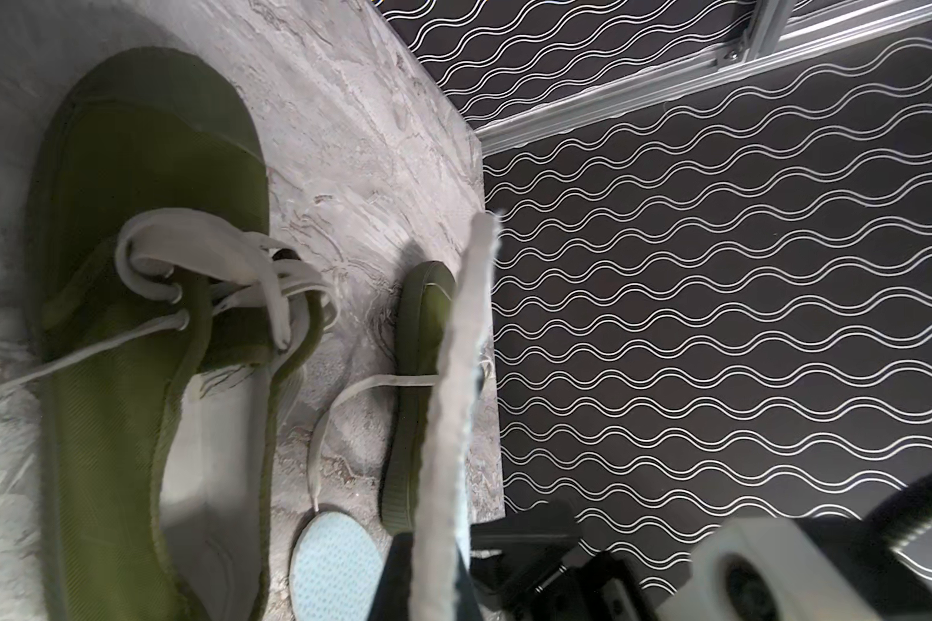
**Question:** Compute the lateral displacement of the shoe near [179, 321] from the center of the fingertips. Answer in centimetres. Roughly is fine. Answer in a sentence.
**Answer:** For the fingers to line up with the shoe near [179, 321], the hand should shift 10 centimetres left.

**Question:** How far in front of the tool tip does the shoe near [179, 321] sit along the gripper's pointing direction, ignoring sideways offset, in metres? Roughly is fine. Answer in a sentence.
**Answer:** The shoe near [179, 321] lies ahead of the gripper tips, along the gripper axis, by 0.08 metres.

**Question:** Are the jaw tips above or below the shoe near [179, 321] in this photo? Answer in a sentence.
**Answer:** The jaw tips appear below the shoe near [179, 321] in the photo.

